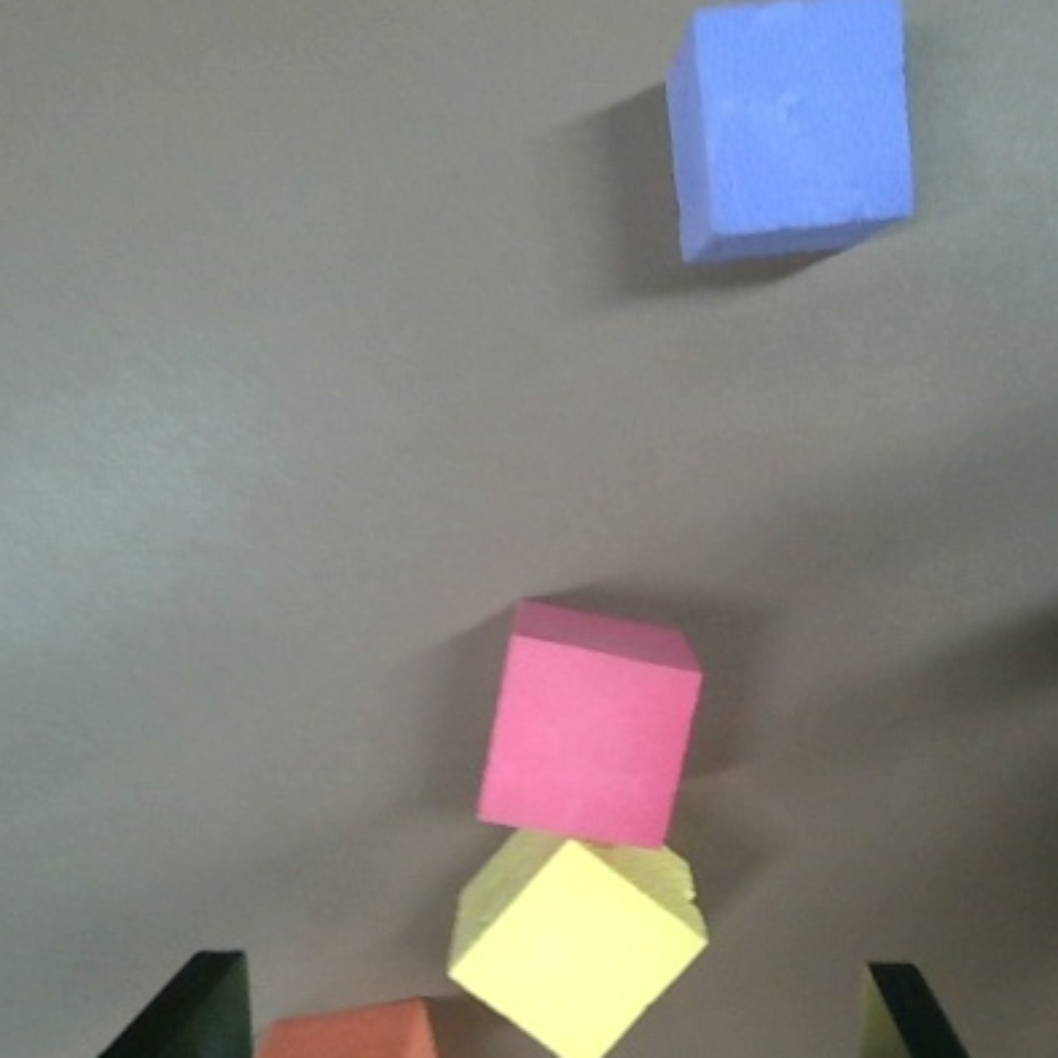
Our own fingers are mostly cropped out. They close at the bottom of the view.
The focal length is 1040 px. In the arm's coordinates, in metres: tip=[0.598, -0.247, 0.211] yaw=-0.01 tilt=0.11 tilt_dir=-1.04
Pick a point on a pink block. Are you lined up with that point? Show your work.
Pink block: pixel (600, 691)
Going straight down, the gripper lands at: (560, 729)
Gap right in the picture ≈ 0.013 m
Gap up in the picture ≈ 0.011 m
Picture right, in the arm's axes = (cos(yaw), sin(yaw)) = (cos(-0.01), sin(-0.01)) = (1.000, -0.010)
Picture up, in the arm's axes = (-sin(yaw), cos(yaw)) = (0.010, 1.000)
Move = gap right · picture right + gap up · picture up = 0.013 · (1.000, -0.010) + 0.011 · (0.010, 1.000) = (0.013, 0.011) m
New position = tip + move = (0.598, -0.247) + (0.013, 0.011) = (0.611, -0.236) m
Distance to move = √(0.013² + 0.011²) = 0.017 m
Lined up (within 0.02 m)? 0.017 < 0.02, so yes
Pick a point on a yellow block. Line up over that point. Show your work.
Yellow block: pixel (575, 930)
Going straight down, the gripper lands at: (560, 729)
Gap right in the picture ≈ 0.004 m
Gap up in the picture ≈ -0.068 m
Picture right, in the arm's axes = (cos(yaw), sin(yaw)) = (cos(-0.01), sin(-0.01)) = (1.000, -0.010)
Picture up, in the arm's axes = (-sin(yaw), cos(yaw)) = (0.010, 1.000)
Move = gap right · picture right + gap up · picture up = 0.004 · (1.000, -0.010) + (-0.068) · (0.010, 1.000) = (0.003, -0.068) m
New position = tip + move = (0.598, -0.247) + (0.003, -0.068) = (0.601, -0.315) m
Distance to move = √(0.003² + (-0.068)²) = 0.068 m
Lined up already (within 0.02 m)? 0.068 ≥ 0.02, so no
